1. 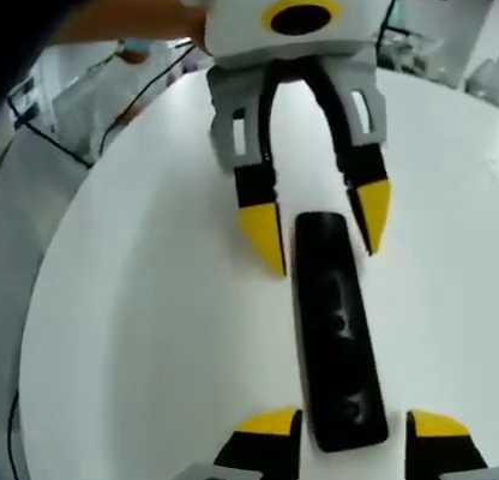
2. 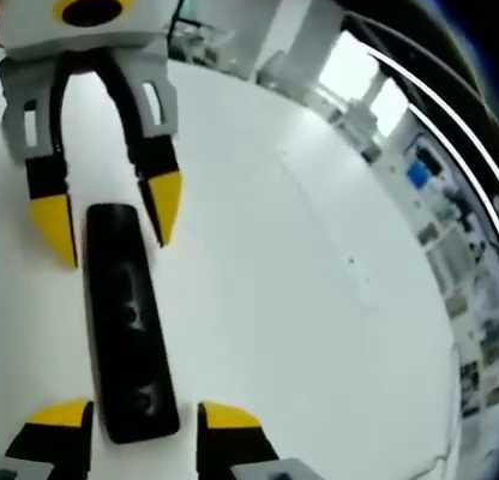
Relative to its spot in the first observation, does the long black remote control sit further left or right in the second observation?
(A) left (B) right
(A) left
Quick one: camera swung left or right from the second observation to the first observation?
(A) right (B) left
(B) left
